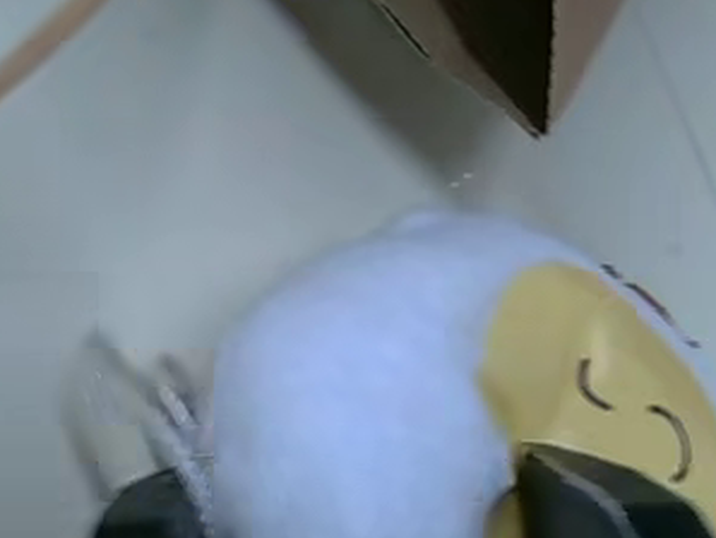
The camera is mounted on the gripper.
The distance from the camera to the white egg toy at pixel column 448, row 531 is 0.088 metres.
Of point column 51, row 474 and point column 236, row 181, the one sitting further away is point column 236, row 181.
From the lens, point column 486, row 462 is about 0.093 metres away.
